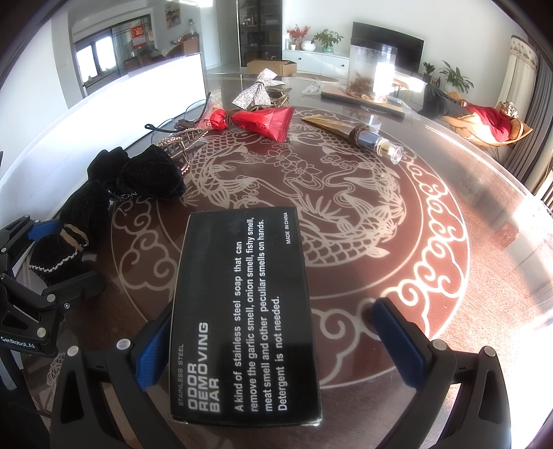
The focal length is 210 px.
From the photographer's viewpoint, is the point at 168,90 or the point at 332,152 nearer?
the point at 332,152

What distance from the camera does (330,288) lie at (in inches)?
4.75

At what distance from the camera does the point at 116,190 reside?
5.57 inches

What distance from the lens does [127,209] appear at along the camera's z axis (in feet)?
0.527

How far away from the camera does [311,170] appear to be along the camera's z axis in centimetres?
18.5

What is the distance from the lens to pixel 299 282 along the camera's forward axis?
3.39 inches

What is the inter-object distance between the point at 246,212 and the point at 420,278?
4.81 inches

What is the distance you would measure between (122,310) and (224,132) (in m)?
0.220

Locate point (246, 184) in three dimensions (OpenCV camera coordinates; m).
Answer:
(-0.028, -0.044, 0.173)

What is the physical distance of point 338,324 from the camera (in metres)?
0.108

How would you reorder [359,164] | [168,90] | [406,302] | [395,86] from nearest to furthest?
[406,302] → [359,164] → [168,90] → [395,86]

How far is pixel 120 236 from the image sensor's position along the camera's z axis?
14.3 cm

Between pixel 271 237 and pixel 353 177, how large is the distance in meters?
0.121

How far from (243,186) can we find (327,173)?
2.95 inches

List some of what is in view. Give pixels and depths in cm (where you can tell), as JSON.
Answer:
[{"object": "table", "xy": [484, 276]}, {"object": "black box", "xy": [241, 311], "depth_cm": 7.9}]

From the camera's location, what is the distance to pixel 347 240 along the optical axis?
14.0 cm

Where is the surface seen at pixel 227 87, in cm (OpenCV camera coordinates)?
(-11.7, -33.2, 37.5)

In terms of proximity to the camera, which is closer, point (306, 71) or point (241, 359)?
point (241, 359)
